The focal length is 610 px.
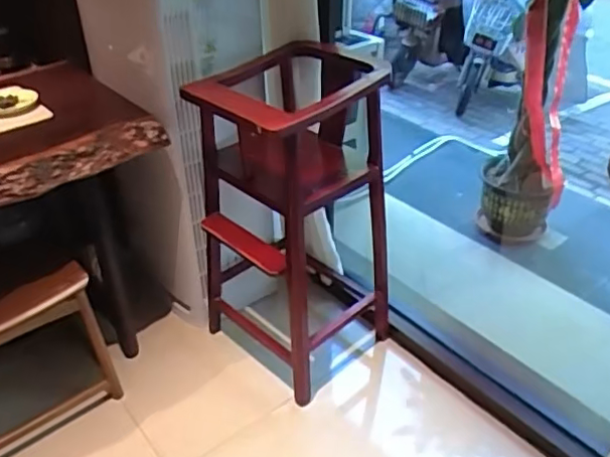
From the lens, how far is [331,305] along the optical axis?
207.6cm

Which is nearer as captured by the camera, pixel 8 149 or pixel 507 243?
pixel 8 149

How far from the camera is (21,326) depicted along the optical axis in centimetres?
152.5

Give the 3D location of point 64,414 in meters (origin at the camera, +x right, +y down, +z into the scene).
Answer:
(-0.663, 0.512, 1.675)

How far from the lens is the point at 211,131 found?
165.0 centimetres

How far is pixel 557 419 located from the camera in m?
1.675

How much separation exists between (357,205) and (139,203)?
1.202 metres

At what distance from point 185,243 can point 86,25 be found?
0.723 metres

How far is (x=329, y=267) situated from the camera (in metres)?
2.116

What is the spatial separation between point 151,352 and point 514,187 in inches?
62.13

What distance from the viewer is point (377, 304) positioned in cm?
191.7

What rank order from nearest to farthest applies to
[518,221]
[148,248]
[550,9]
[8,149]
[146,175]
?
[8,149]
[146,175]
[148,248]
[550,9]
[518,221]

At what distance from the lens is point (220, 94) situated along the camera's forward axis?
1376mm

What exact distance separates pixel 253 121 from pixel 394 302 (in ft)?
3.396

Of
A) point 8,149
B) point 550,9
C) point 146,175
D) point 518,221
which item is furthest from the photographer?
point 518,221

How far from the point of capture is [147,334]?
2004 mm

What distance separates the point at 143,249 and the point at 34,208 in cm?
36.8

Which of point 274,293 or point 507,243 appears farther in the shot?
point 507,243

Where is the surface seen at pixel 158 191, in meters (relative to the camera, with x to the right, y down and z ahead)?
(-0.434, -0.109, 1.788)

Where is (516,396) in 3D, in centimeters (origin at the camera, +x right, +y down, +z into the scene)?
(60.6, 47.9, 175.8)

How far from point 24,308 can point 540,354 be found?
69.24 inches

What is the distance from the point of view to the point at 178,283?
200.6 cm

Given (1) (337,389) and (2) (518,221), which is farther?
(2) (518,221)
